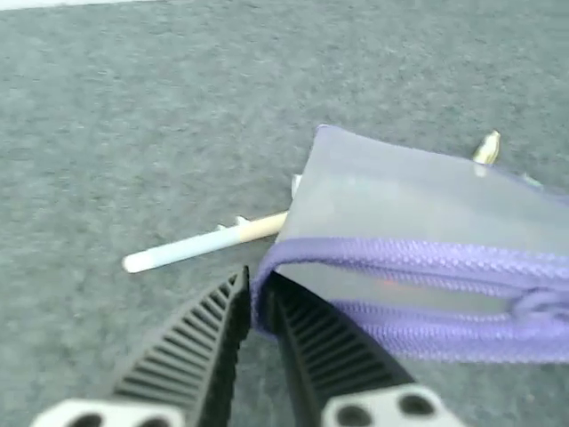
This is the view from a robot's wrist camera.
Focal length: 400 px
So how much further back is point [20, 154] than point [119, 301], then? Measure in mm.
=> 44 millimeters
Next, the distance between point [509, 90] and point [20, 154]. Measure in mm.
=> 429 millimeters
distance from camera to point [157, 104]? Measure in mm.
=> 322 millimeters
